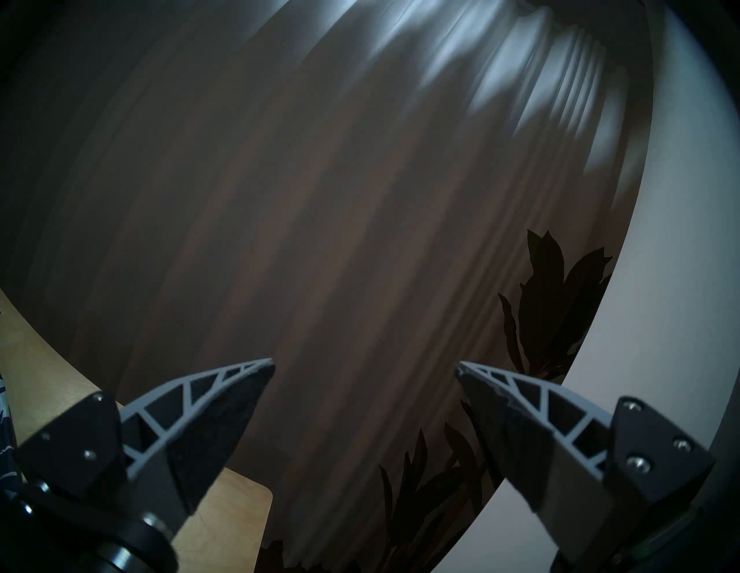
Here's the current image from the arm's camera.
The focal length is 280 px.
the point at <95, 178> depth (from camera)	86cm.
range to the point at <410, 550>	72cm.
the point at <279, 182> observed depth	93cm.
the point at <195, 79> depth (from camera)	90cm.
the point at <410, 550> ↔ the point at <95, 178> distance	167cm.
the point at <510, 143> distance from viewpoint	101cm.
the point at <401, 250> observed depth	97cm.
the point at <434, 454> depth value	90cm.
